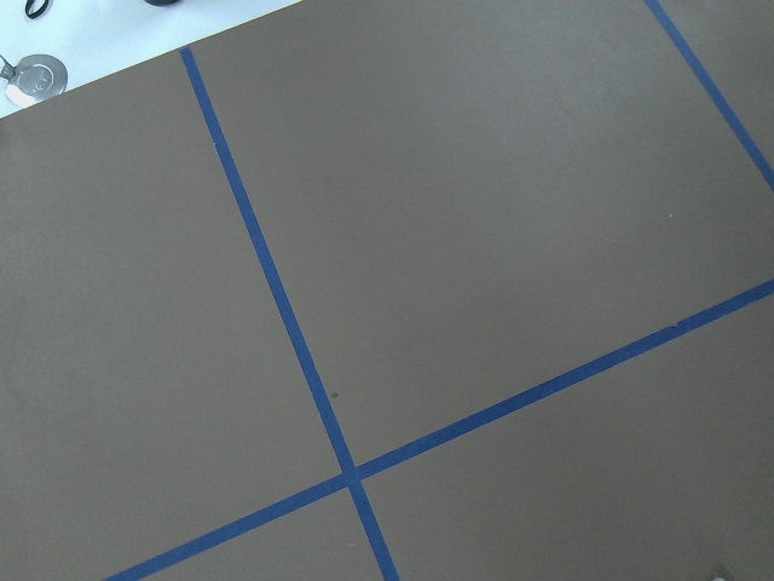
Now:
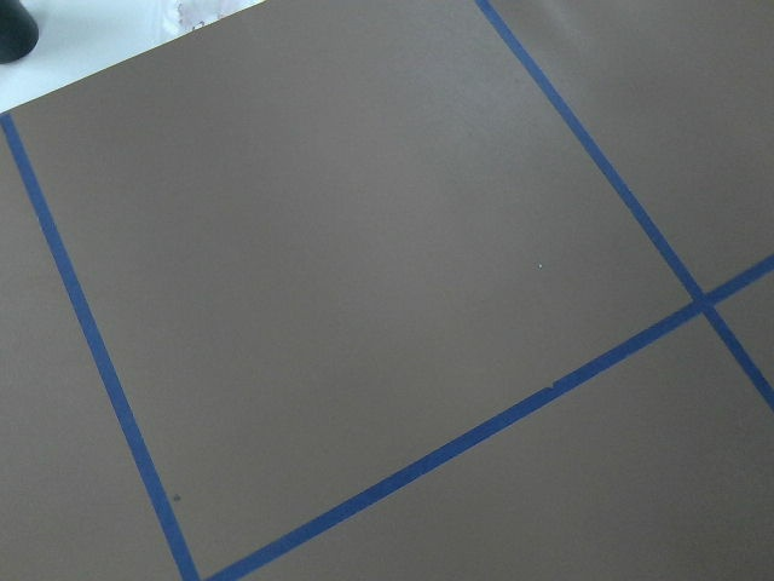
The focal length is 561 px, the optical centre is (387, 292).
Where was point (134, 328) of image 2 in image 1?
[299, 245]
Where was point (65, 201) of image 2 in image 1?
[238, 129]
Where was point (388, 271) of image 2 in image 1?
[529, 211]
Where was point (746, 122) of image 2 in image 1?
out of view
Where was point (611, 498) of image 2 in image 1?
[727, 429]
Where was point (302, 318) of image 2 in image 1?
[449, 248]
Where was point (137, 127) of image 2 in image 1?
[302, 67]
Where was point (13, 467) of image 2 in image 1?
[193, 356]
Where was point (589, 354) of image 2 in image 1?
[714, 299]
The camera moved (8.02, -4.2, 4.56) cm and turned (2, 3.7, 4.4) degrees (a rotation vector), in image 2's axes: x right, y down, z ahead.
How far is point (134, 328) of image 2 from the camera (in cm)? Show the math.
Match in image 1: (299, 245)
Lens distortion: small
Corrected for the turn = (299, 245) rotated by (-2, -3.7, -4.4) degrees = (259, 273)
Shift in x = 259 − 134 = 125 px
Pixels from centre = 259 − 387 = -128 px
Depth = (focal length × move right − pixels from centre × move ahead) ÷ shift = (561 × 8.02 − (-128) × 4.56) ÷ 125 = (4499.22 − (-583.68)) ÷ 125 = 5082.9 ÷ 125 = 40.7 cm
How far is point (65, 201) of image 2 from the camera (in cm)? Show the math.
Match in image 1: (238, 129)
Lens distortion: small
Corrected for the turn = (238, 129) rotated by (-2, -3.7, -4.4) degrees = (189, 160)
Shift in x = 189 − 65 = 124 px
Pixels from centre = 189 − 387 = -198 px
Depth = (focal length × move right − pixels from centre × move ahead) ÷ shift = (561 × 8.02 − (-198) × 4.56) ÷ 124 = (4499.22 − (-902.88)) ÷ 124 = 5402.1 ÷ 124 = 43.6 cm
